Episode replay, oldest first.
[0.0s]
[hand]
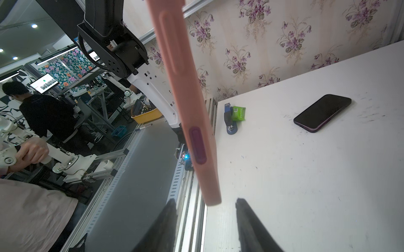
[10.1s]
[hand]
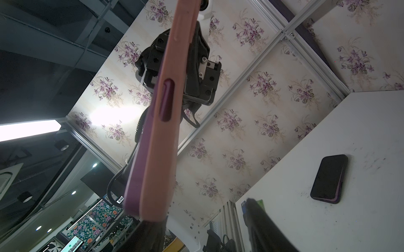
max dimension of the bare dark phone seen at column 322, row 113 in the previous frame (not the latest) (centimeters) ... 15.7
